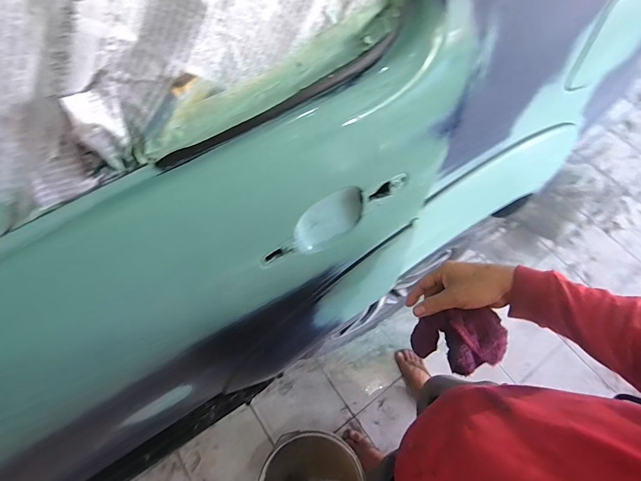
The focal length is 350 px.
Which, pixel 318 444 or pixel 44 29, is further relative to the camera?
pixel 318 444

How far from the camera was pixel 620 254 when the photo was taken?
178.0 centimetres

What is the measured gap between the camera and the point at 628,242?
180.7 centimetres

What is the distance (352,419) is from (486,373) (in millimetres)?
598

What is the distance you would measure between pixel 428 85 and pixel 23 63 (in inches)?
13.59

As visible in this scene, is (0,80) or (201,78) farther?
(201,78)

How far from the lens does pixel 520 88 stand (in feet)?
1.722

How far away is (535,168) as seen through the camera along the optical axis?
848 mm

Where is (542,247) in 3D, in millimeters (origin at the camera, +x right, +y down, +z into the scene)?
(1113, 33, 1745)

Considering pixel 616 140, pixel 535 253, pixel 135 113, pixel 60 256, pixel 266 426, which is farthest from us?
pixel 616 140

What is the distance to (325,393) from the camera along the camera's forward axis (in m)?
1.399

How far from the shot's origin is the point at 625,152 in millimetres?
2116

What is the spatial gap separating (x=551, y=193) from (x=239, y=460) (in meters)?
1.950

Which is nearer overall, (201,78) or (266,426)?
(201,78)

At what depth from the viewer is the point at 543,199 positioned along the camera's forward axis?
182.5cm

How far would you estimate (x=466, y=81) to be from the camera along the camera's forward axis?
0.393 metres

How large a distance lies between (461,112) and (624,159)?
2.356 meters

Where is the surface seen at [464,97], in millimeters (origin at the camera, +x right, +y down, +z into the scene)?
(170, -168, 410)

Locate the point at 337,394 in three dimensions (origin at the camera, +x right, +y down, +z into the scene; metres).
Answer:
(0.069, 0.618, 1.402)

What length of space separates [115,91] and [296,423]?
1348 millimetres

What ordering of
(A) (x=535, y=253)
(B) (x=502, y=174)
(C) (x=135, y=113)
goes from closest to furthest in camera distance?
(C) (x=135, y=113)
(B) (x=502, y=174)
(A) (x=535, y=253)

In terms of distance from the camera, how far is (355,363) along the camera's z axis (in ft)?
4.708

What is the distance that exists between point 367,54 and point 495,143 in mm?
365
